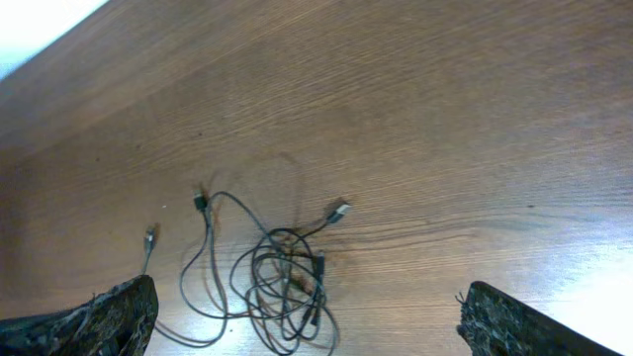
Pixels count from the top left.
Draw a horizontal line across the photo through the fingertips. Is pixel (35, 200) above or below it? above
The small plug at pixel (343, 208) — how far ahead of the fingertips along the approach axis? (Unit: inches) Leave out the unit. 10.0
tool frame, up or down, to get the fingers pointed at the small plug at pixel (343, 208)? down
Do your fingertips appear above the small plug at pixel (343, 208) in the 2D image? no
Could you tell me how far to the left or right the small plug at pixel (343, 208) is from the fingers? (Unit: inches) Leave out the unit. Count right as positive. 1.3
